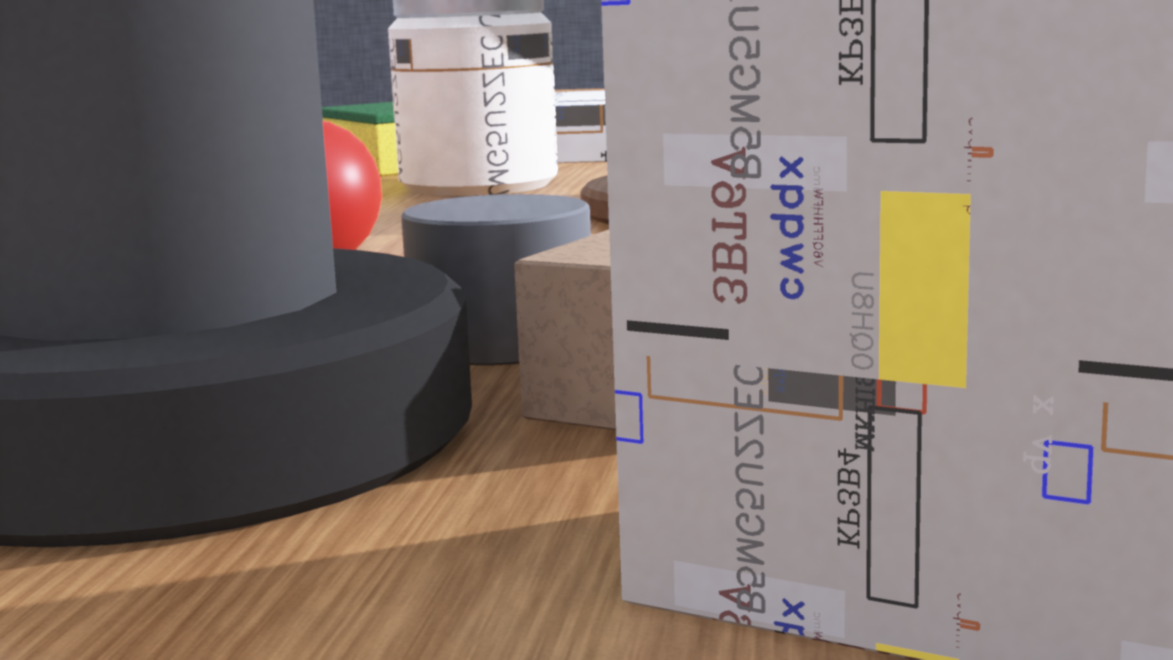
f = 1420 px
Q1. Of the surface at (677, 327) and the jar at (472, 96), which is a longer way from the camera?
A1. Farther: the jar at (472, 96)

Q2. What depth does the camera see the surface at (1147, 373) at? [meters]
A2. Around 0.189 m.

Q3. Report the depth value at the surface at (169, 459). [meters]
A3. The camera is 0.271 m from the surface at (169, 459).

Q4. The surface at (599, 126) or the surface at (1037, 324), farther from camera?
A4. That would be the surface at (599, 126).

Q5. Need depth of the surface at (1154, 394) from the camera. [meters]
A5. 0.190 m or so.

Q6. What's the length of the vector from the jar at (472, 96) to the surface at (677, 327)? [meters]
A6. Around 0.522 m, point to point.

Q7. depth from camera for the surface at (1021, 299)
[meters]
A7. I'd estimate 0.196 m.

